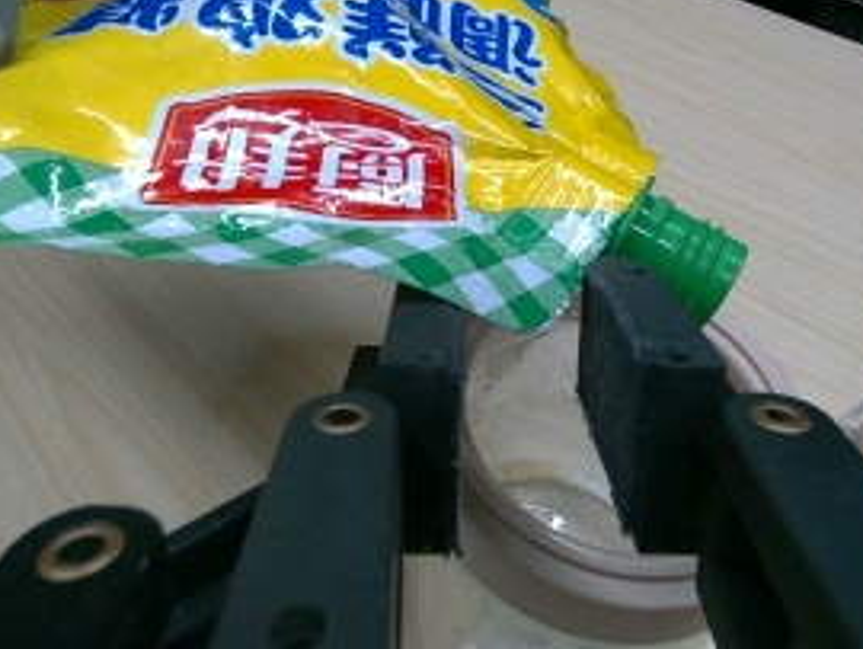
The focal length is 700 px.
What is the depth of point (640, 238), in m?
0.11
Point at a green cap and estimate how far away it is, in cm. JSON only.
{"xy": [663, 241], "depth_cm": 10.7}
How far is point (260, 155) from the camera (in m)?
0.11
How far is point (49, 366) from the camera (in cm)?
24.5
